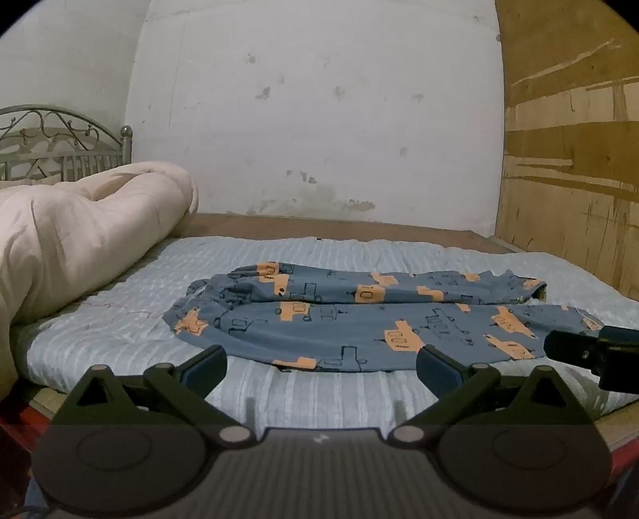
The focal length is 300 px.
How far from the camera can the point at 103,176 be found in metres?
0.753

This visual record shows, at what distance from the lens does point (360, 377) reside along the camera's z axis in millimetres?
228

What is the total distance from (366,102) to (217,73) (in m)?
0.855

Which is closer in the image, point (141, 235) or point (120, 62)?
point (141, 235)

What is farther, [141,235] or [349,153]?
[349,153]

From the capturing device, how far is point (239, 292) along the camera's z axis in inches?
14.70

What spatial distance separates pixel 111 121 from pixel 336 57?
1349mm

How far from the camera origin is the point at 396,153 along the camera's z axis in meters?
1.416

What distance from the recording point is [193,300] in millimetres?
331

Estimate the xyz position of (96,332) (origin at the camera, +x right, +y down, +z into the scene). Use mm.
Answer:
(-265, 64, 266)

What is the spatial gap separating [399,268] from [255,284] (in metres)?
0.319

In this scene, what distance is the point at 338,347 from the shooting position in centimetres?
27.0

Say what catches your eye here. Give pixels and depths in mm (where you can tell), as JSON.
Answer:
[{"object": "metal headboard", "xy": [60, 144]}, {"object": "plywood panel", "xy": [571, 160]}, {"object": "rolled cream duvet", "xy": [80, 240], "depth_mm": 344}, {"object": "light blue bedspread", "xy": [120, 327], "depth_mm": 297}, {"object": "stained white wall", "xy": [320, 120], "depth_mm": 1380}]

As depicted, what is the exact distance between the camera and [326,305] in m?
0.382

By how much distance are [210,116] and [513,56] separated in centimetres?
174.3

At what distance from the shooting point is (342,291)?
1.288ft

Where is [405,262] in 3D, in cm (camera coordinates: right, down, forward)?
(17.4, -3.1, 61.6)

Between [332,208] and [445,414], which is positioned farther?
[332,208]
